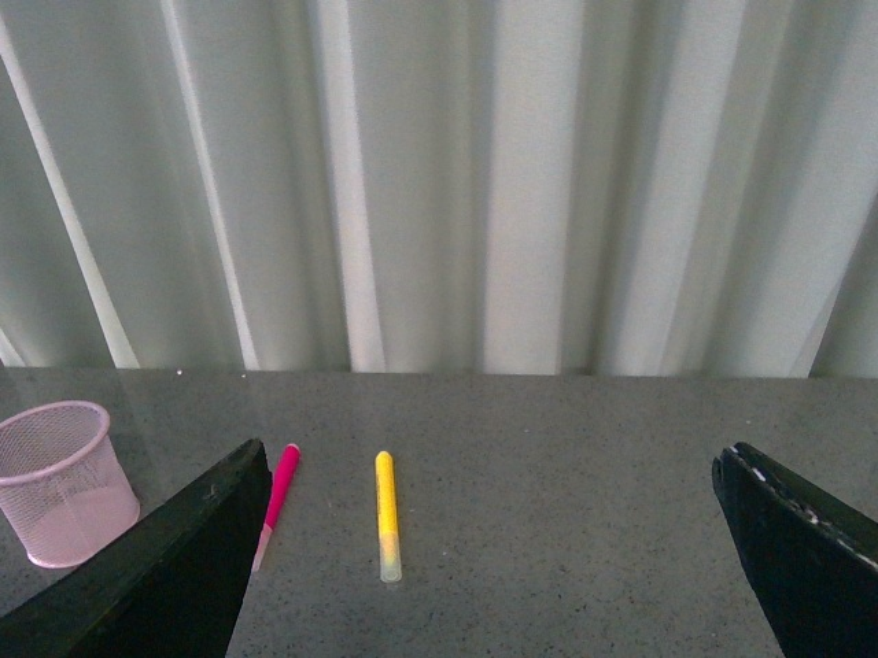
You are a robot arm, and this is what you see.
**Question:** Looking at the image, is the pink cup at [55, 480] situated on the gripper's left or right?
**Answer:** left

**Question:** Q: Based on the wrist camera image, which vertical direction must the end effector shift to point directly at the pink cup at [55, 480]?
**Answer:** down

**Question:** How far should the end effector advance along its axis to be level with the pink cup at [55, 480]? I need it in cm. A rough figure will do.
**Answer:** 20

